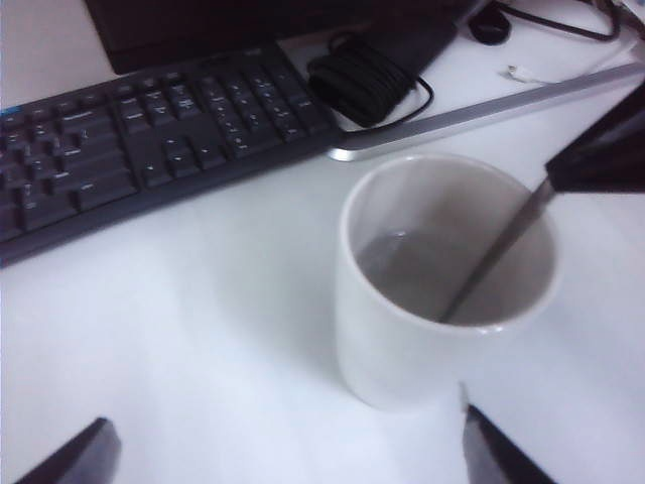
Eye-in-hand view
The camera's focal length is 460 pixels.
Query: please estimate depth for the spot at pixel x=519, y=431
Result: ~25.4 cm.
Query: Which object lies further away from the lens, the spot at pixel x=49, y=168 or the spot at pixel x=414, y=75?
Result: The spot at pixel x=414, y=75.
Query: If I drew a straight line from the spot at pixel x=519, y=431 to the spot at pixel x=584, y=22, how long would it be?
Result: ~43.9 cm.
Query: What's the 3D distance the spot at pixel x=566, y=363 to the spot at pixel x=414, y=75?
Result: ~25.7 cm.
